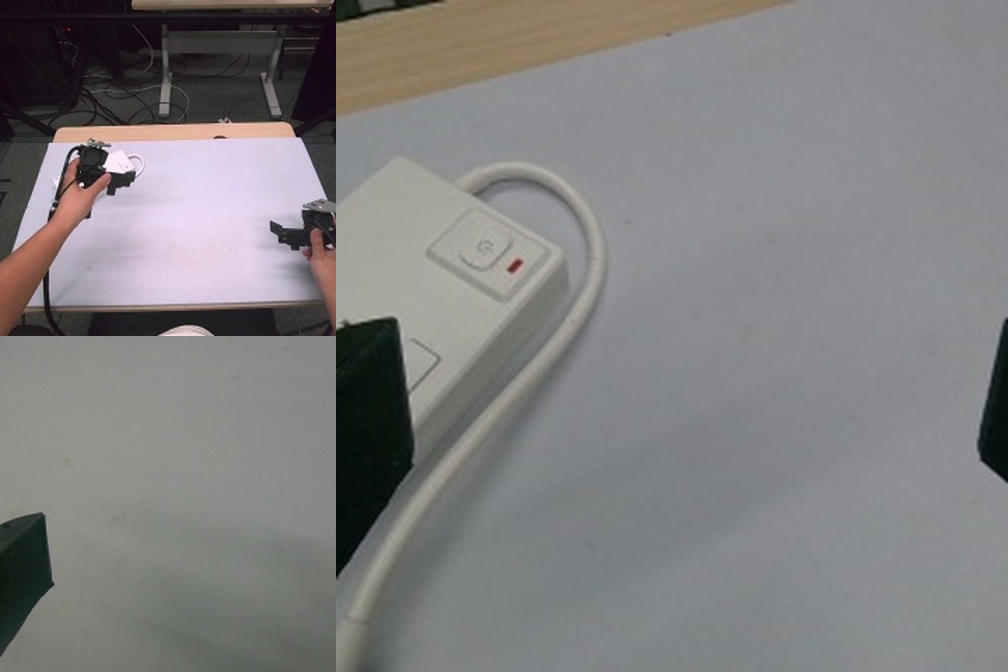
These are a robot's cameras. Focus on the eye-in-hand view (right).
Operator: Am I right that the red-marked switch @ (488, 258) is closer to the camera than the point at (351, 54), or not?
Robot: Yes
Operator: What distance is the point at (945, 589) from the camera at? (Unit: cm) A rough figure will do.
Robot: 21 cm
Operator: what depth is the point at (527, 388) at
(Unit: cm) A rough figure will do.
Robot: 21 cm
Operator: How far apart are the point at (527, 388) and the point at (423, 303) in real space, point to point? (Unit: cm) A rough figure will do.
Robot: 5 cm
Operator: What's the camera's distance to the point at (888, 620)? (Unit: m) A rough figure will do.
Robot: 0.20 m
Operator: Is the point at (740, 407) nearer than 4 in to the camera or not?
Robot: No
